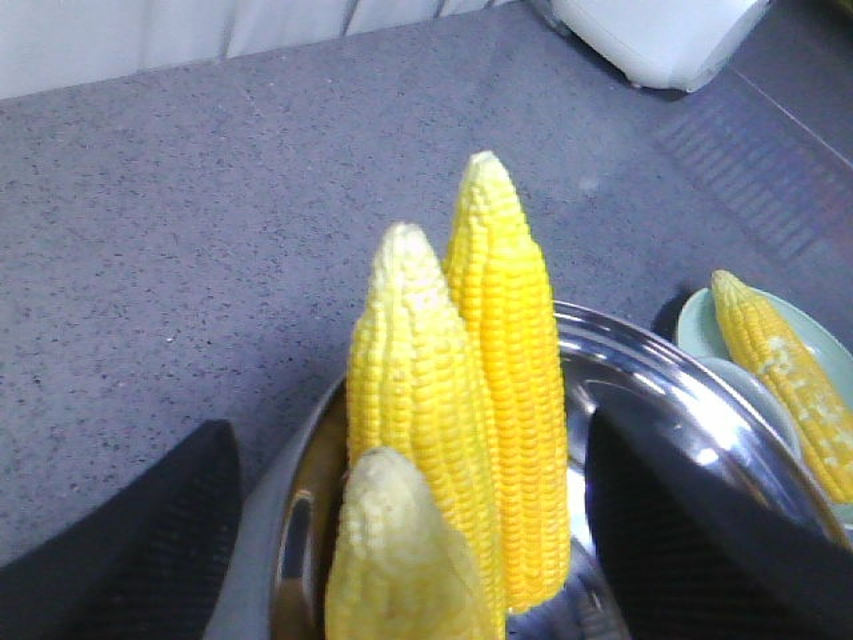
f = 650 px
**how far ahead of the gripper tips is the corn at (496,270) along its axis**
10.3 cm

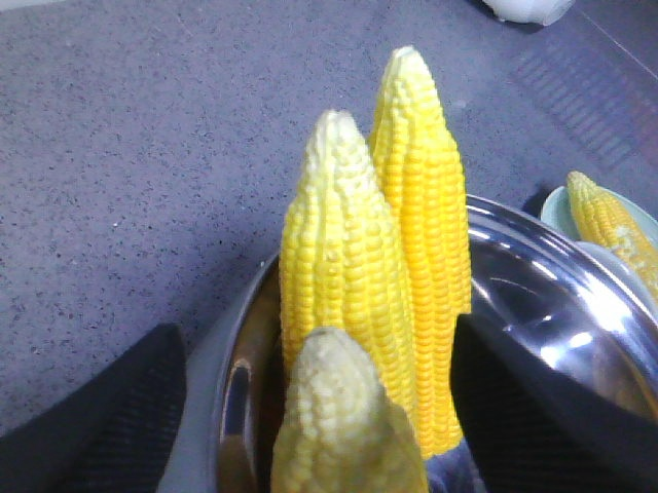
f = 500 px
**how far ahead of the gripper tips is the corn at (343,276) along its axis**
3.8 cm

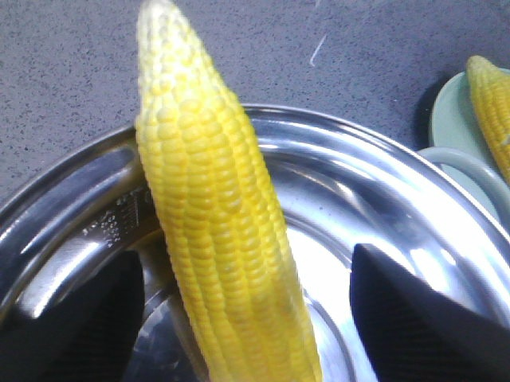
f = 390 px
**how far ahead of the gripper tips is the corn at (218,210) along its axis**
1.4 cm

